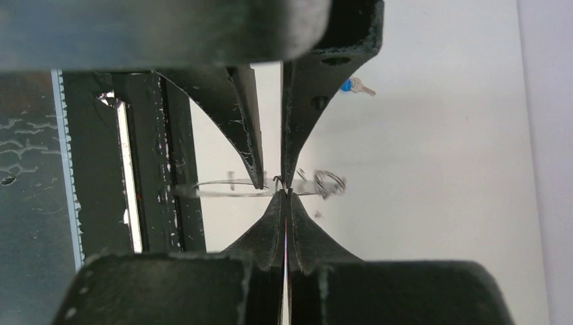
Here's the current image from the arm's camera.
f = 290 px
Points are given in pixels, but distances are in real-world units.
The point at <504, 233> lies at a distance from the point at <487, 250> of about 5.7 cm.
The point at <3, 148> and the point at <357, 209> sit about 50.0 cm from each other.
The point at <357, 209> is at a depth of 50.3 cm.
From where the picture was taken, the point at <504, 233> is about 60.6 cm away.
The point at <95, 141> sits 38.2 cm from the camera.
